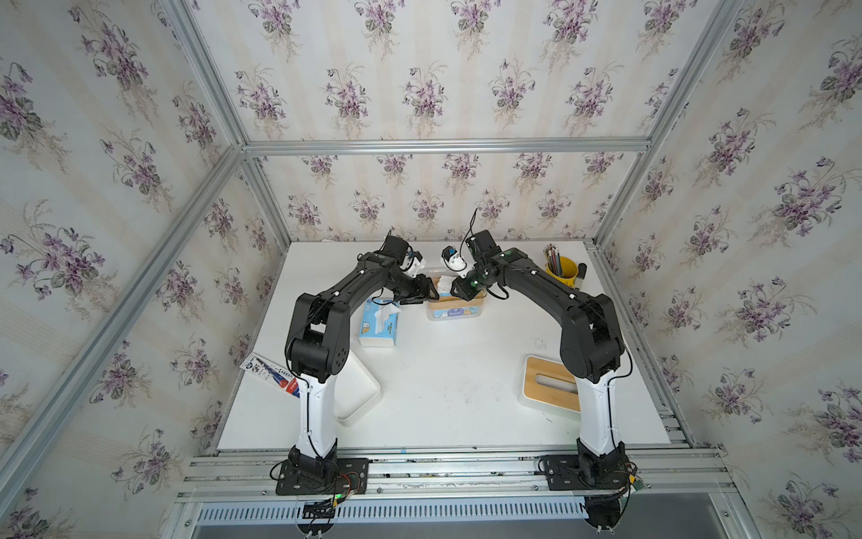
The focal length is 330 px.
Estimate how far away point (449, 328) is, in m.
0.978
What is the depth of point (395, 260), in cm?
76.3
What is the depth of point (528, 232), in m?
1.254
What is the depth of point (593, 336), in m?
0.577
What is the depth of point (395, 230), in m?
1.236
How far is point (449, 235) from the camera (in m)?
1.253
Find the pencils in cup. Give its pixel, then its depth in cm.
(551, 254), 97.0 cm
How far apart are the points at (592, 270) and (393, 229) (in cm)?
73.3
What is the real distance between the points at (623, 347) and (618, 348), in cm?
1.2
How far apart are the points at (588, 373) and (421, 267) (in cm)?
51.8
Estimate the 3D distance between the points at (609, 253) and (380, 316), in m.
0.893
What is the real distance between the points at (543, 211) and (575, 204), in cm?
11.0
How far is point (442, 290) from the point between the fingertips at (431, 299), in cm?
5.8
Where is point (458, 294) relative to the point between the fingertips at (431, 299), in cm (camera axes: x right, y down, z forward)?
7.7, -1.7, -4.1
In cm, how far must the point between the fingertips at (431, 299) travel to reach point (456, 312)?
9.1
